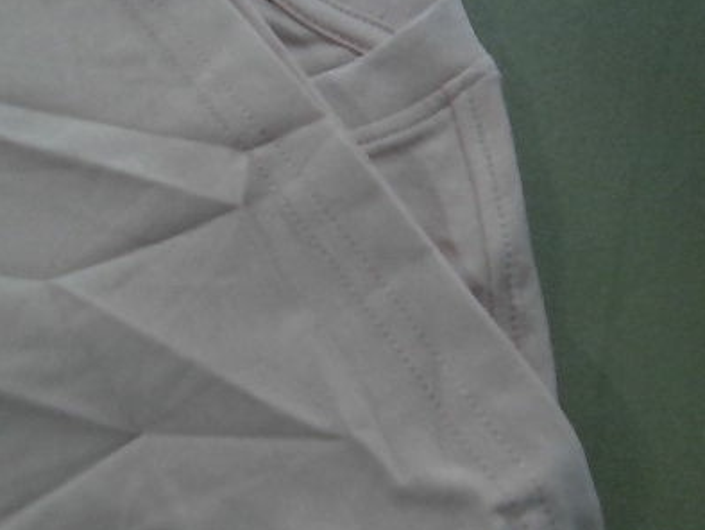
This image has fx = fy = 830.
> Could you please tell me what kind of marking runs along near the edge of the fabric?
Dotted lines of stitching run along near its edge.
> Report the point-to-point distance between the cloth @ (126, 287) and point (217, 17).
Best guess: 69 mm.
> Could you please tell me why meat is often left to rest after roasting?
Resting helps the meat keep more of its juices when it is sliced.
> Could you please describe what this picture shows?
A close-up of a creased, pale piece of stitched fabric, with part of it overlapping another, against a plain dark green surface.
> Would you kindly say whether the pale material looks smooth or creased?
It looks creased, with several sharp wrinkles across it.
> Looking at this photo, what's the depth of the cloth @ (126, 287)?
The depth is 179 mm.
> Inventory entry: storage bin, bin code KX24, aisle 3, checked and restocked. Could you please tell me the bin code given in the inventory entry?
The bin code is KX24.
